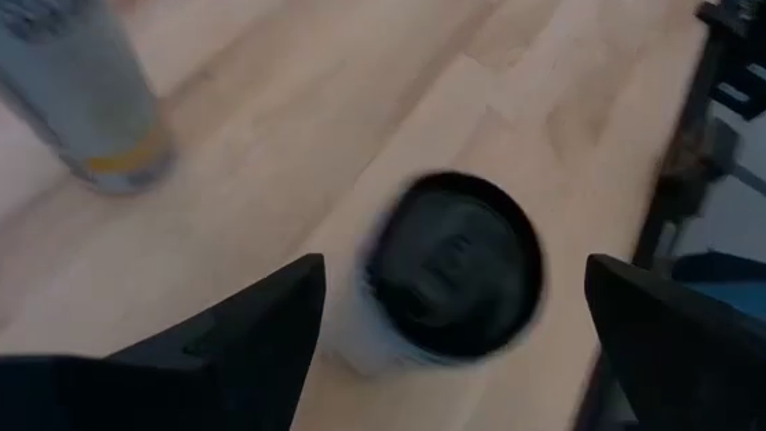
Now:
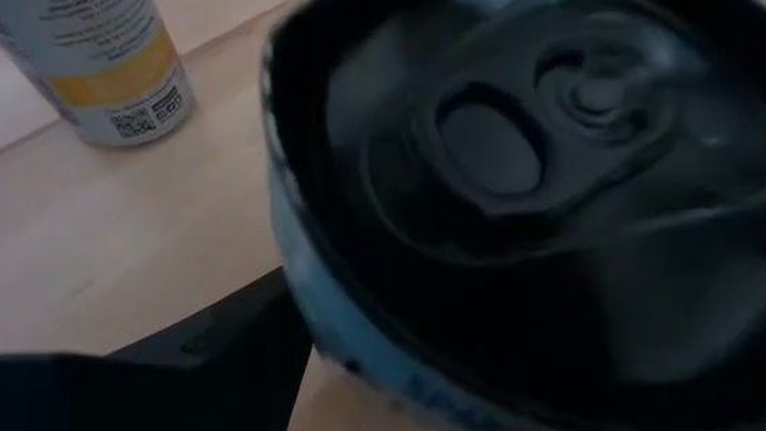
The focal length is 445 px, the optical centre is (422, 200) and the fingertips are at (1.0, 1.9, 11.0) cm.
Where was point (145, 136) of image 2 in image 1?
[144, 184]
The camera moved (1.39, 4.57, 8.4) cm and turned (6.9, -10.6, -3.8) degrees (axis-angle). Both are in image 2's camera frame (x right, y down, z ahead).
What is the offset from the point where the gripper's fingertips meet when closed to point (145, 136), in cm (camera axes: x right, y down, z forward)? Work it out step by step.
In image 1: (144, 184)
Lens distortion: small
Corrected for the turn = (144, 184) rotated by (-6.9, 10.6, 3.8) degrees = (247, 223)
Parallax in x = 247 - 145 = 102 px
Pixels from centre = 247 - 422 = -175 px
Depth = (focal length · move right - pixels from centre · move ahead) / parallax = (445 · 1.39 - (-175) · 8.4) / 102 = (618.55 - (-1470)) / 102 = 2088.55 / 102 = 20.5 cm
Right of the camera = (x - centre x) · depth / focal length = (145 - 422) · 20.5 / 445 = -12.8 cm
Down from the camera = (y - centre y) · depth / focal length = (136 - 200) · 20.5 / 445 = -2.9 cm
From the fingertips = (right, down, depth) - fingertips = (-12.8, -2.9, 20.5) - (1.0, 1.9, 11.0) = (-13.8, -4.8, 9.5) cm
Would closing now pinch that exact spot? no
